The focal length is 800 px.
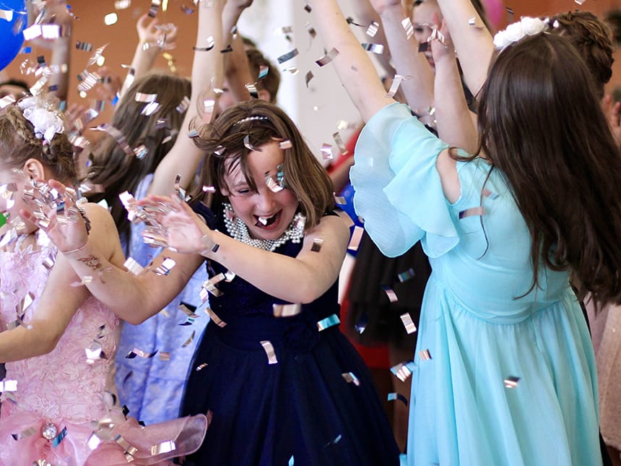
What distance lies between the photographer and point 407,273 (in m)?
2.13

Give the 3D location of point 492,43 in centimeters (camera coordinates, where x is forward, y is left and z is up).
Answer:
(165, -38, 39)

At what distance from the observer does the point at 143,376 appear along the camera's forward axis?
2.23m

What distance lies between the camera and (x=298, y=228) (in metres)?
1.70

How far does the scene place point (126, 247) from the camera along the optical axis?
7.30ft

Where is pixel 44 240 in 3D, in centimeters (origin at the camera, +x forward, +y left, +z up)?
(155, 52, -1)

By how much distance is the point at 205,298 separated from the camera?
1714mm

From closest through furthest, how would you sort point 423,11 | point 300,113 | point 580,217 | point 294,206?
point 580,217 → point 294,206 → point 423,11 → point 300,113

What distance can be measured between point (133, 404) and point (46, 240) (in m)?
0.84

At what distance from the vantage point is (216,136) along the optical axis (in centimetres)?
168

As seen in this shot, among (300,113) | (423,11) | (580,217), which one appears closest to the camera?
(580,217)

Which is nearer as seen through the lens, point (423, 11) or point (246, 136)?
point (246, 136)

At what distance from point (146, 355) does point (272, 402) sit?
1.17 feet

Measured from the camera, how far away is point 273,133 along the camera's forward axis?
1.68 meters

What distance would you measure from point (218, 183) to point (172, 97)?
0.64 m

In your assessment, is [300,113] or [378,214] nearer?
[378,214]

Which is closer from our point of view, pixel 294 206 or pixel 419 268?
pixel 294 206

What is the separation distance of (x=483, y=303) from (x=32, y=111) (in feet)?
3.24

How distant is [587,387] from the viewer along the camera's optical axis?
1.58 meters

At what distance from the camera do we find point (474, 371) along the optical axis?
4.96ft

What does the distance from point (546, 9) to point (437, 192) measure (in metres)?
2.42

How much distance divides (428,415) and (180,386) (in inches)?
35.0

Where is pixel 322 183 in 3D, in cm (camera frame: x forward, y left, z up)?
(171, -3, 11)
